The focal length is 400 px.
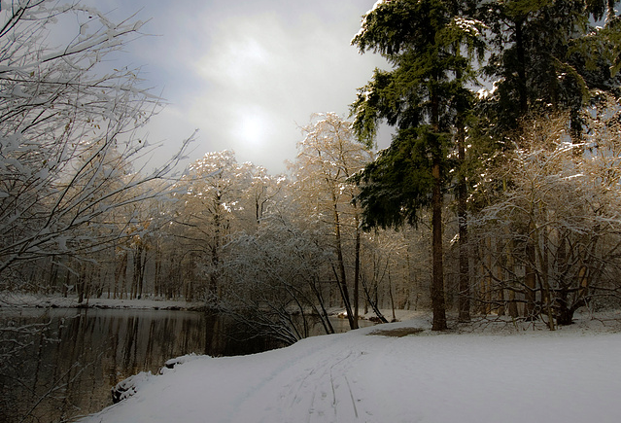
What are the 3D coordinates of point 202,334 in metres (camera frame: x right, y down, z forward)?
(-5.75, 6.63, 22.41)

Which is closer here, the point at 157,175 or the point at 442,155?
the point at 157,175

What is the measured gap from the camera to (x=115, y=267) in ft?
95.0

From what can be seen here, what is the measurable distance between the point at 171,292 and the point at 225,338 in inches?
942

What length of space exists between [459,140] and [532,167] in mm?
3949

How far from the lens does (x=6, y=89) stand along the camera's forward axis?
9.76 feet

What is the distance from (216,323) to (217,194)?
8958mm

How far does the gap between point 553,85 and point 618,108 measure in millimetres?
2324

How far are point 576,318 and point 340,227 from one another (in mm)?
10613

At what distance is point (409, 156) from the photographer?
13.8 meters

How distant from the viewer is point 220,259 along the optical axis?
20729 millimetres

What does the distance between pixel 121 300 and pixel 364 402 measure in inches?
1505

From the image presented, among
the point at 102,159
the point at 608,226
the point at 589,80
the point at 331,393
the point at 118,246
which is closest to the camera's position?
the point at 102,159

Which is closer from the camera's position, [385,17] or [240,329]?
[385,17]

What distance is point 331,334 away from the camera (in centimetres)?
1565

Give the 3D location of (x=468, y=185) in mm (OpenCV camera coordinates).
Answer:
(5455, -896, 13516)

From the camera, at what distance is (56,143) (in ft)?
11.2

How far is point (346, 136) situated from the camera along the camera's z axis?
67.9 feet

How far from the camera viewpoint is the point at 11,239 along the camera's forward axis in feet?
11.6

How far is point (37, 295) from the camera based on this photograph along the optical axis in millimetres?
6601

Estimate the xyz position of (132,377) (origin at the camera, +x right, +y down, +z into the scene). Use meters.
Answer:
(-4.21, 3.97, 10.03)

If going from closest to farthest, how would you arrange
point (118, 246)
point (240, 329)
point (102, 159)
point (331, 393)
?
point (102, 159), point (118, 246), point (331, 393), point (240, 329)
